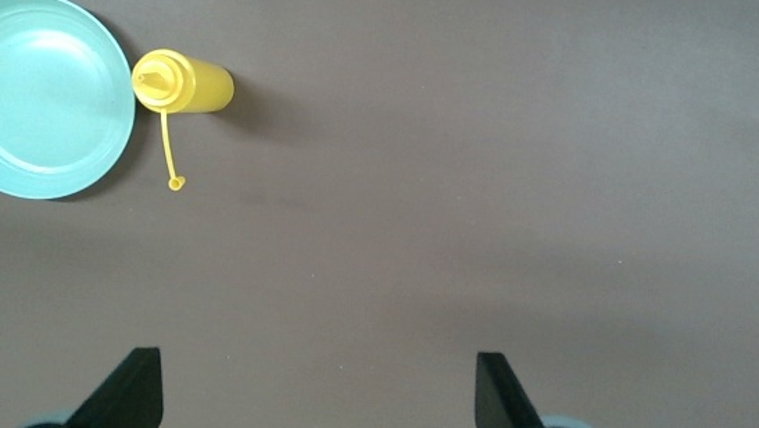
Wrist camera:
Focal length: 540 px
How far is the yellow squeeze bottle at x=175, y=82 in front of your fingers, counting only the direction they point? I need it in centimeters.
The yellow squeeze bottle at x=175, y=82: 24.0 centimeters.

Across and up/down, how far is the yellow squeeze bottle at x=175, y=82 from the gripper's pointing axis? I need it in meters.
It's 0.121 meters left and 0.095 meters up.

